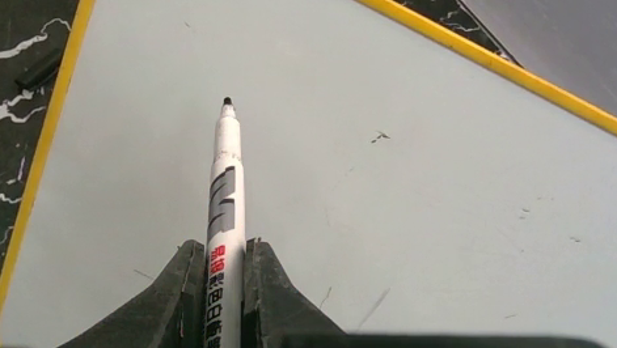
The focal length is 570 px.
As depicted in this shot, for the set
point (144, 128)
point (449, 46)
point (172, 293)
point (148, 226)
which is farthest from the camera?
point (148, 226)

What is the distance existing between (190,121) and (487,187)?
0.432ft

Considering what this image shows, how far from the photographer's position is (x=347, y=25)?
0.746 feet

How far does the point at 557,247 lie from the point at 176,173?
17.3 centimetres

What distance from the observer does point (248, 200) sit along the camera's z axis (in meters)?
0.263

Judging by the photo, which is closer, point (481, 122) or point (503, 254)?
point (481, 122)

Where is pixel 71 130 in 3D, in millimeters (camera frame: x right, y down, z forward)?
(-110, -20, 254)

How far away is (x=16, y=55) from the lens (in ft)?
1.354

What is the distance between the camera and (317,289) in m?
0.281

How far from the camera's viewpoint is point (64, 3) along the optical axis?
0.444 m

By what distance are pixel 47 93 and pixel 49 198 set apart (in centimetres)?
17.2

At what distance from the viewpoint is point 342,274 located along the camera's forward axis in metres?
0.276

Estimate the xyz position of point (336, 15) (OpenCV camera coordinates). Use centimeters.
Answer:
(1.0, -6.2, 22.6)

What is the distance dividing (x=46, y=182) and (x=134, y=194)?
0.146 ft

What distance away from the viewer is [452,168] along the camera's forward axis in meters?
0.248

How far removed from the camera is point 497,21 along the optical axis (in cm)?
62.3

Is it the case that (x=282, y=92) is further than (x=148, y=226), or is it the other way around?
(x=148, y=226)

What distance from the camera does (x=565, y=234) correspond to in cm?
25.6

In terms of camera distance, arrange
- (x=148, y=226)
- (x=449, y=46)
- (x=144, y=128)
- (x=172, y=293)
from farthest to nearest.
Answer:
(x=148, y=226) → (x=144, y=128) → (x=449, y=46) → (x=172, y=293)

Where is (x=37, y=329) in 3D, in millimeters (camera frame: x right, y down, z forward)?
(-154, 88, 306)

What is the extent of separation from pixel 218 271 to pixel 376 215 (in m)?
0.140

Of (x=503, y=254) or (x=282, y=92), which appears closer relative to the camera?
(x=282, y=92)

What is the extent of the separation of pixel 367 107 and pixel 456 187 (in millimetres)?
53
